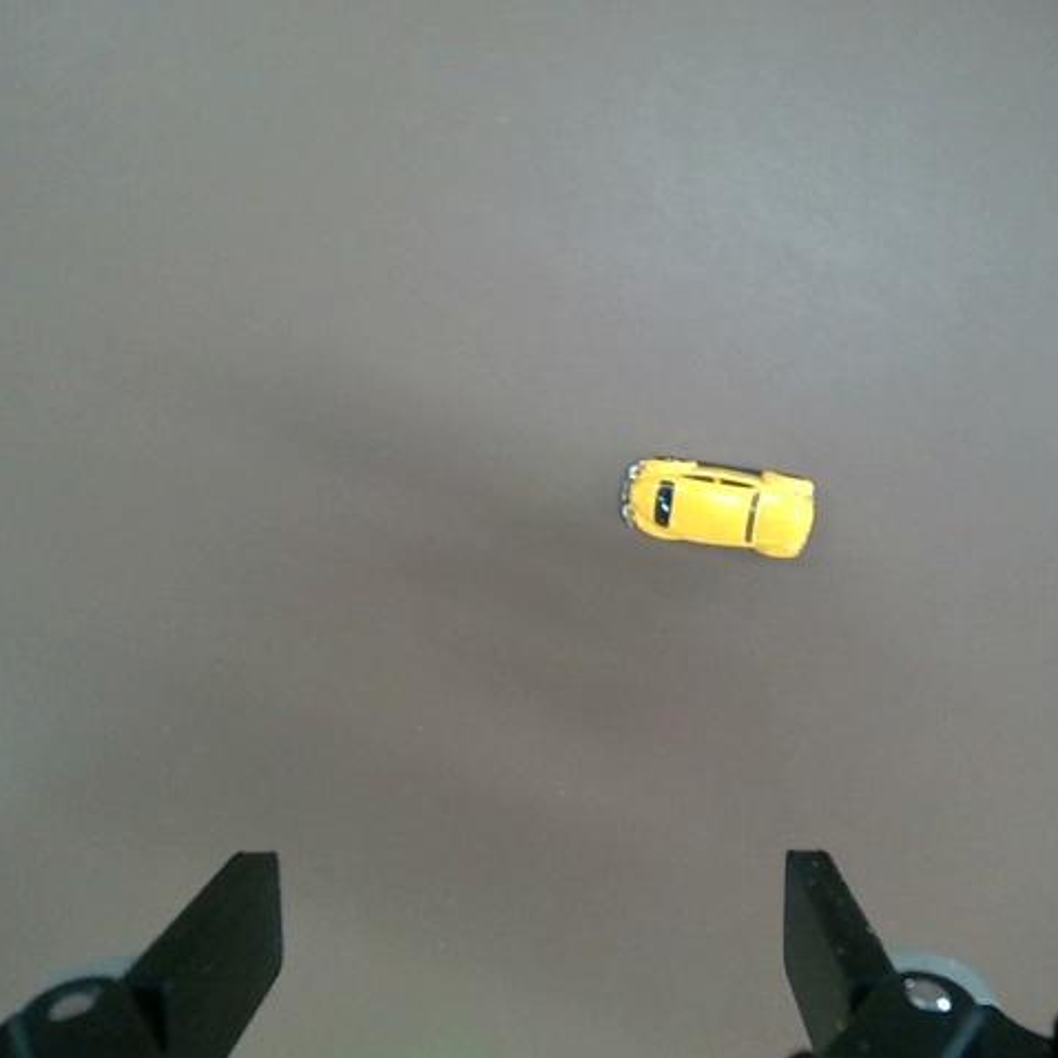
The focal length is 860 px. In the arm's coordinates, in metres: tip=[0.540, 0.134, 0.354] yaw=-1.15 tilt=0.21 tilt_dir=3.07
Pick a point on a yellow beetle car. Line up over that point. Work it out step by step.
Yellow beetle car: at (678, 499)
Where the gripper would land: (629, 491)
Offset right in the image ≈ 0.028 m
Offset up in the image ≈ -0.001 m
Image right, in the arm's axes = (cos(yaw), sin(yaw)) = (cos(-1.15), sin(-1.15)) = (0.408, -0.913)
Image up, in the arm's axes = (-sin(yaw), cos(yaw)) = (0.913, 0.408)
Move = offset right · image right + offset up · image up = 0.028 · (0.408, -0.913) + (-0.001) · (0.913, 0.408) = (0.011, -0.026) m
Goal = tip + move = (0.540, 0.134) + (0.011, -0.026) = (0.551, 0.108) m
Length of the move = √(0.011² + (-0.026)²) = 0.028 m
Lined up before moving (within 0.02 m)? 0.028 ≥ 0.02, so no
